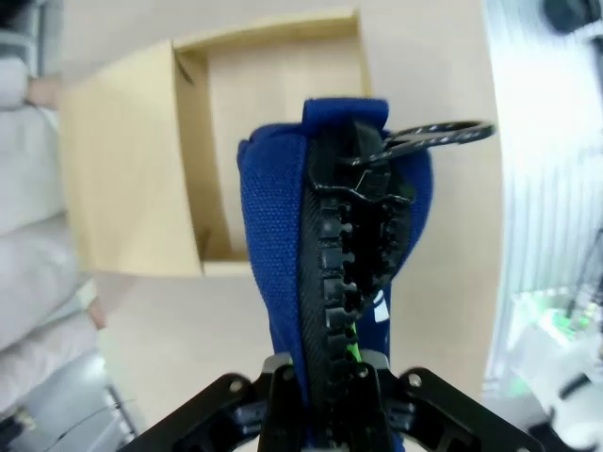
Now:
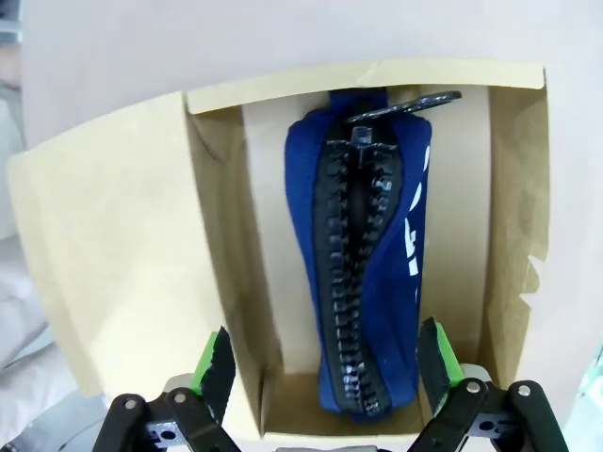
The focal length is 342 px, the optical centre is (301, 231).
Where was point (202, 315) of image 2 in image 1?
[172, 167]
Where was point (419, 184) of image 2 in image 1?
moved
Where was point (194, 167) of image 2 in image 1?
[174, 80]
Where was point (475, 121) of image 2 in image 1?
[350, 59]
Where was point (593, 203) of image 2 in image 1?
[458, 108]
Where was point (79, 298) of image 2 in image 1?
[95, 184]
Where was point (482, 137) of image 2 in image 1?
[356, 67]
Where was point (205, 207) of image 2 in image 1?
[179, 103]
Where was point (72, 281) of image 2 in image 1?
[91, 172]
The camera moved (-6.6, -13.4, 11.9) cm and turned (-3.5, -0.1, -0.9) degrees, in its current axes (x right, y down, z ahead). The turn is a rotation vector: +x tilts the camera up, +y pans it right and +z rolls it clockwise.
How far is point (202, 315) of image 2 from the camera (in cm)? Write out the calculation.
Same point in image 1: (172, 167)
Lens distortion: too large to triangulate
Depth ≈ 19.3 cm
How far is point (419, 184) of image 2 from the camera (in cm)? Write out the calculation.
Same point in image 1: it moved, so can't triangulate
Depth ≈ 15.3 cm
